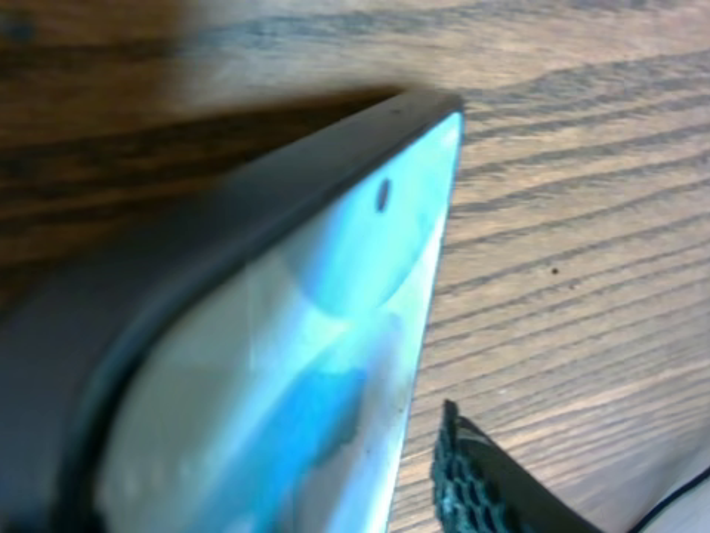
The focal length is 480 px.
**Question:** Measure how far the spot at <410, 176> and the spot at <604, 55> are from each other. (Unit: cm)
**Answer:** around 5.3 centimetres

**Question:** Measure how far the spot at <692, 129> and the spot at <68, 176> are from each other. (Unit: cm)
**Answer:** around 13.3 centimetres

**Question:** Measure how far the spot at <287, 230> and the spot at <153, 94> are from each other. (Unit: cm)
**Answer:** around 2.5 centimetres

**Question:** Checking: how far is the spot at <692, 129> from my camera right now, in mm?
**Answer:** around 118 millimetres

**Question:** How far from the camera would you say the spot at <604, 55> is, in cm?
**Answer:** around 9.4 centimetres

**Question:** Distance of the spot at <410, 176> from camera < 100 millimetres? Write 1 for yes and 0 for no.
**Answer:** 1

